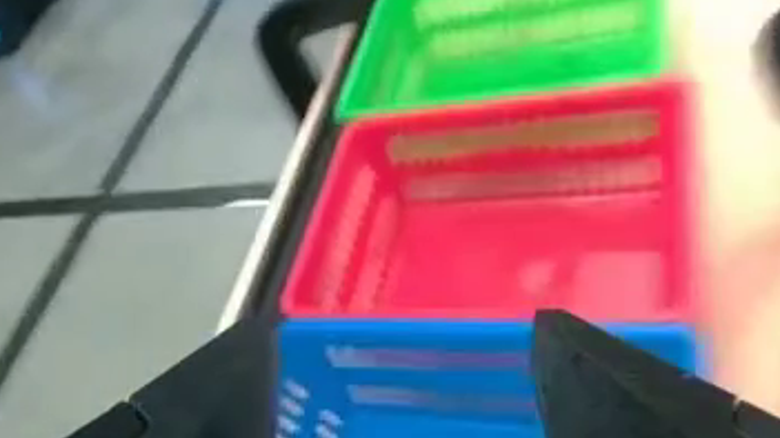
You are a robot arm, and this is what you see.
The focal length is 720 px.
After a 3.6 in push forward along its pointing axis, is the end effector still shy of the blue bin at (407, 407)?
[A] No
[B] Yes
[B] Yes
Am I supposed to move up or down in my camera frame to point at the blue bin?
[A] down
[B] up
[A] down
